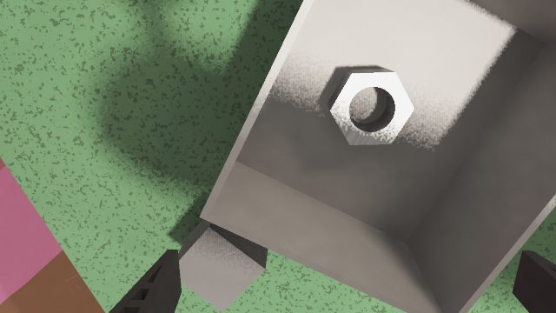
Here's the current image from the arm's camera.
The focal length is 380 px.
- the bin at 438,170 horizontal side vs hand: right
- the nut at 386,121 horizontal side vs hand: right
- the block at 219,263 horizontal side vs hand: left
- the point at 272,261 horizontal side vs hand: left
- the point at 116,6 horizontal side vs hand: left
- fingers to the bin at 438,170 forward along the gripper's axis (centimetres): 11.3
